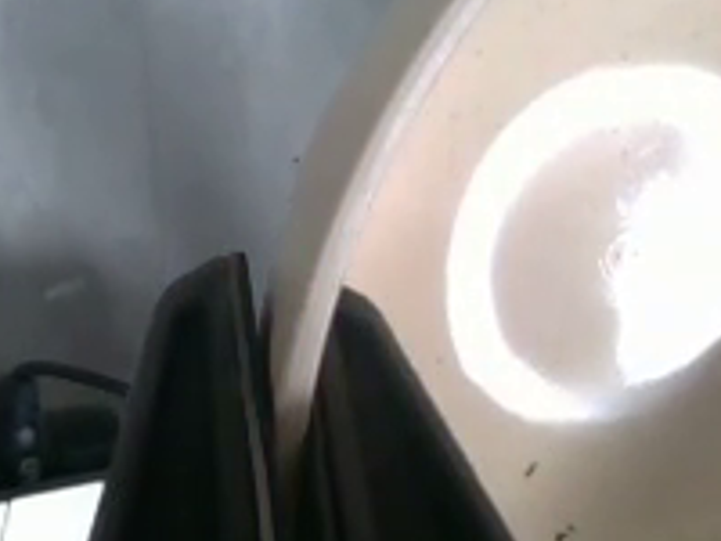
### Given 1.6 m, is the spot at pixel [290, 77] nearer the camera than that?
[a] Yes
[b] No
a

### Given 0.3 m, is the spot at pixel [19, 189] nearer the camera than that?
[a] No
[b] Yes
a

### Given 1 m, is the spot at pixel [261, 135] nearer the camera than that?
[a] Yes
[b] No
a

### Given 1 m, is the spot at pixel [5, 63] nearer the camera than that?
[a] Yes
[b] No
a

